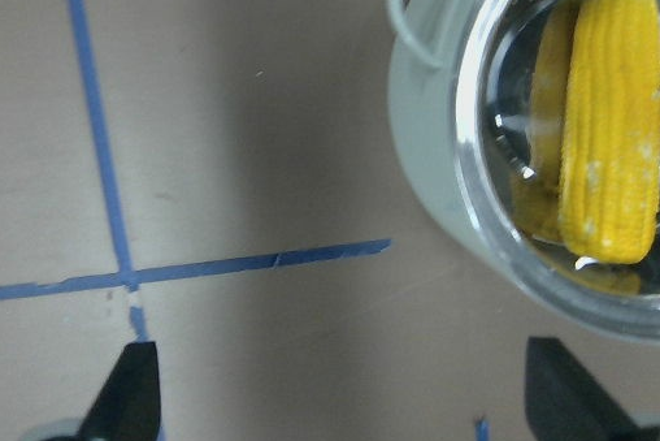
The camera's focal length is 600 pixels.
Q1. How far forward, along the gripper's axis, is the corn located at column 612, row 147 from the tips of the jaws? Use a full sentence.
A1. Only counting the approach direction, the corn located at column 612, row 147 is forward of the fingertip plane by 17 cm.

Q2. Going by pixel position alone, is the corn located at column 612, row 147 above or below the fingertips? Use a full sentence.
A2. The corn located at column 612, row 147 appears above the fingertips in the picture.

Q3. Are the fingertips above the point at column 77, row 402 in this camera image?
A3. Yes.

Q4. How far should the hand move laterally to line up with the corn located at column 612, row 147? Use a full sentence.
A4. The sideways correction needed to align the end effector with the corn located at column 612, row 147 is 16 cm to the right.

